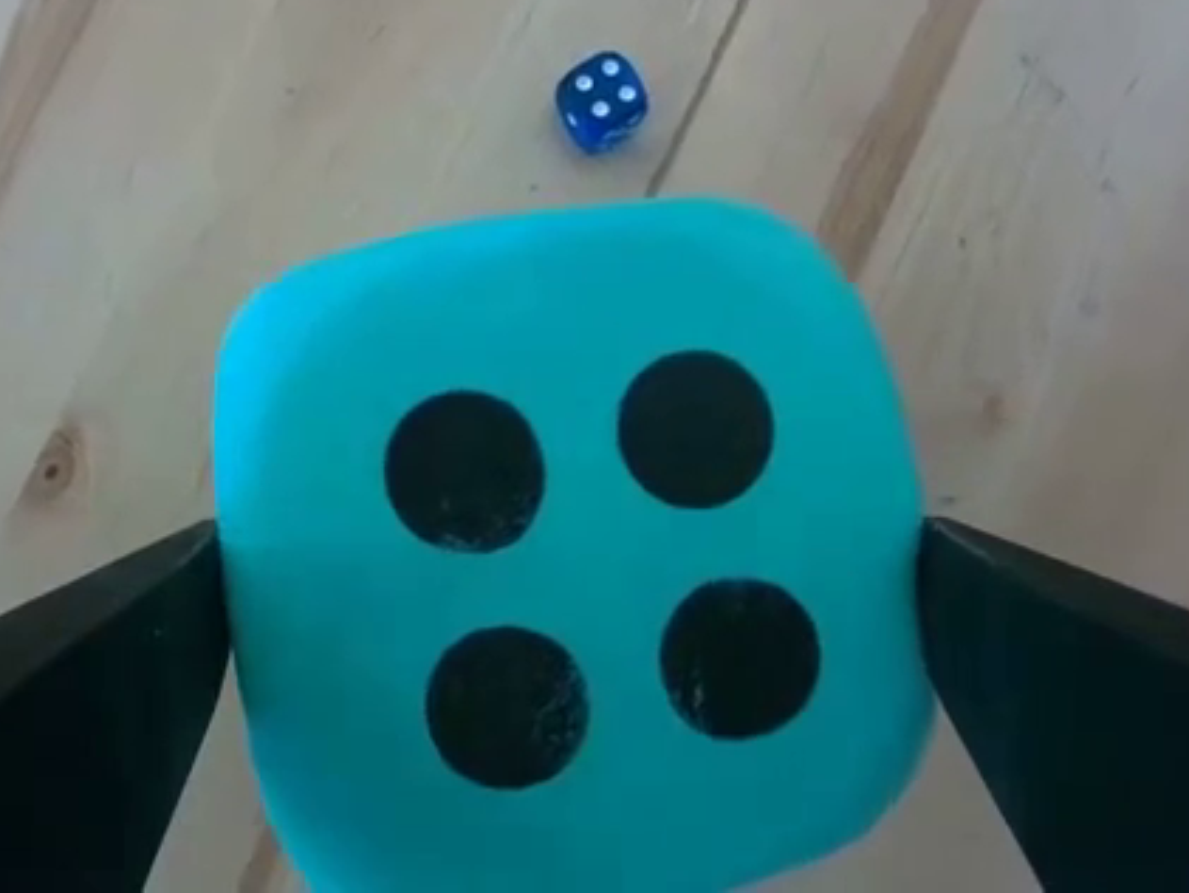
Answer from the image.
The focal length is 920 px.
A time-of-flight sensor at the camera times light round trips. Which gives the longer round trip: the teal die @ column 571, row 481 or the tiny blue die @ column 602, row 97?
the tiny blue die
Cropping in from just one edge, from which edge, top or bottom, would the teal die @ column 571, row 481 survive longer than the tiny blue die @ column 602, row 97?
top
